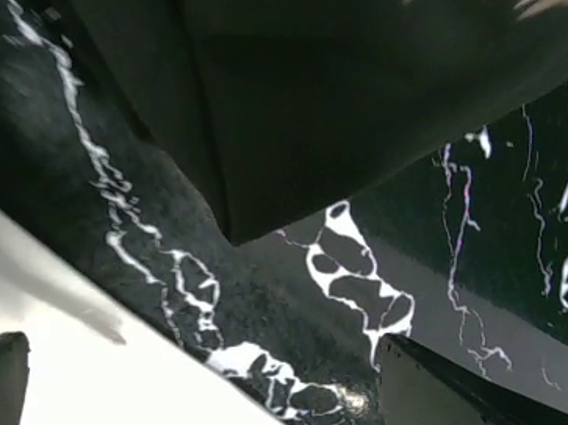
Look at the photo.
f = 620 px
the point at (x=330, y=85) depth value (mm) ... 94
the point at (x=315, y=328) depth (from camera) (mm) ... 229
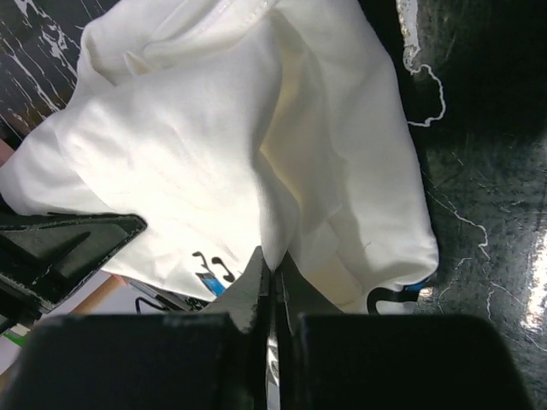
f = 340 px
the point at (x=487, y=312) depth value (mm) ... 162
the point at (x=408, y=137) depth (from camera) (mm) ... 123
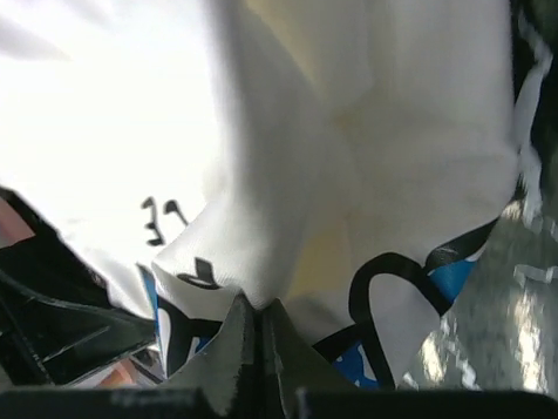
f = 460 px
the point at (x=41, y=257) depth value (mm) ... 304
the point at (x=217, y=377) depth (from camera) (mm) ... 78
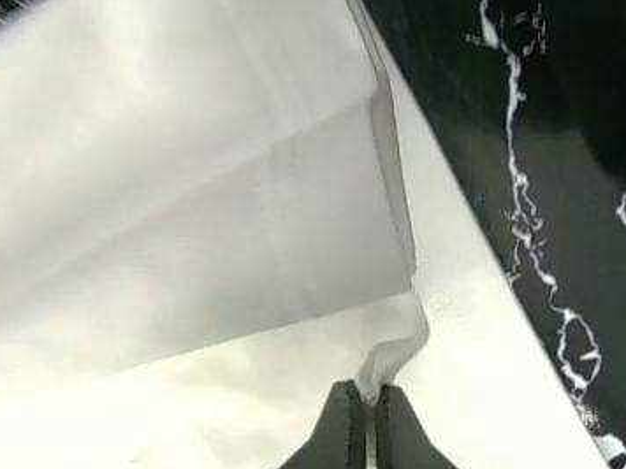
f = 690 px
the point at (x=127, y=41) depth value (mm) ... 135
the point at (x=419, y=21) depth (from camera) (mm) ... 143
